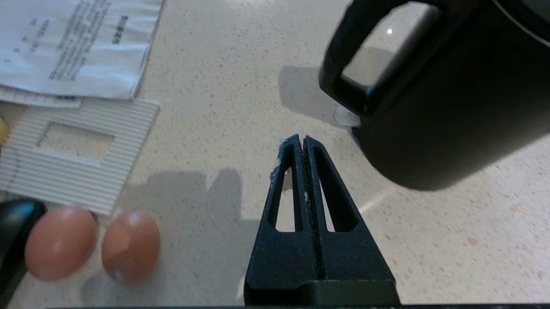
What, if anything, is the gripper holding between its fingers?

Nothing is visibly held

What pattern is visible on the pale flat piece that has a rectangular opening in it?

It is marked with narrow parallel stripes or ridges.

Does the spot at pixel (202, 178) or the spot at pixel (452, 134) sit farther from the camera?

The spot at pixel (202, 178)

camera to the point located at (452, 94) longer than camera to the spot at pixel (167, 21)? Answer yes or no.

No

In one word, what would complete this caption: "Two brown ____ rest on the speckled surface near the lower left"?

Eggs

